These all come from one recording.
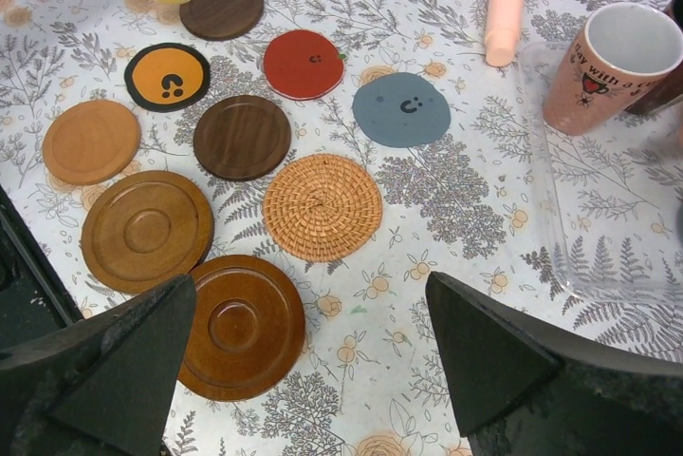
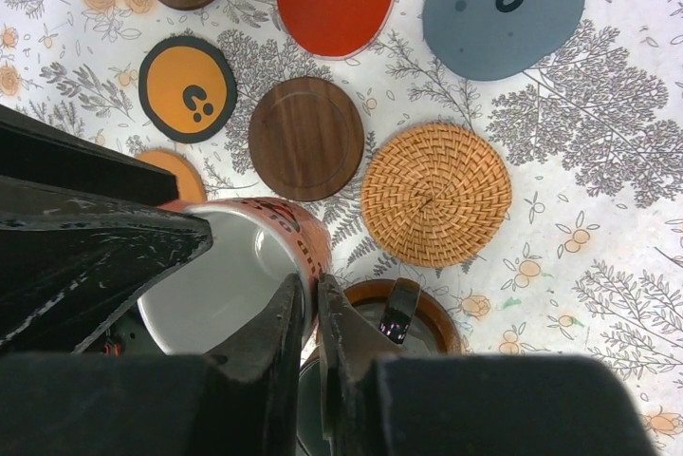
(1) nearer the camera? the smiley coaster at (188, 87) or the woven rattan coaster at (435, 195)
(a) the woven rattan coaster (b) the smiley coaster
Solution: (a) the woven rattan coaster
